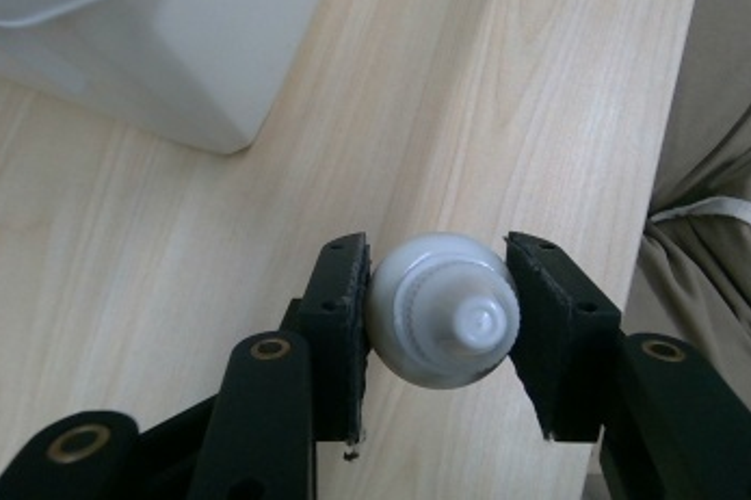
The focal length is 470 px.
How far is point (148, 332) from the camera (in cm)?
18.7
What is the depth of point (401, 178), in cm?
19.7
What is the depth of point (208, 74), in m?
0.13
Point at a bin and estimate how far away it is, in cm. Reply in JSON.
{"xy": [154, 55], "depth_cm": 11.0}
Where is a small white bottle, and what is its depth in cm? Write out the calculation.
Location: (440, 332)
Endpoints: (443, 234), (443, 388)
Apparent size = 388 - 234 = 154 px
Physical size ≈ 2.9 cm
Depth = focal length * physical size / apparent size = 470 * 2.9 / 154 = 8.9 cm
